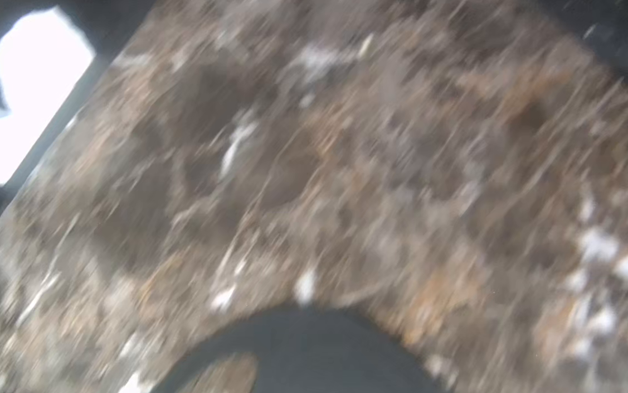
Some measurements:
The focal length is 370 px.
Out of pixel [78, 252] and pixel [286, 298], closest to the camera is pixel [286, 298].
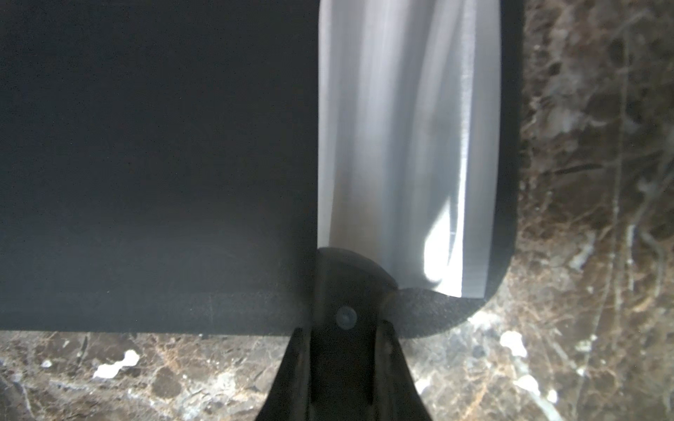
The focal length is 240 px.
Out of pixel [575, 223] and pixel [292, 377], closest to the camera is pixel [292, 377].
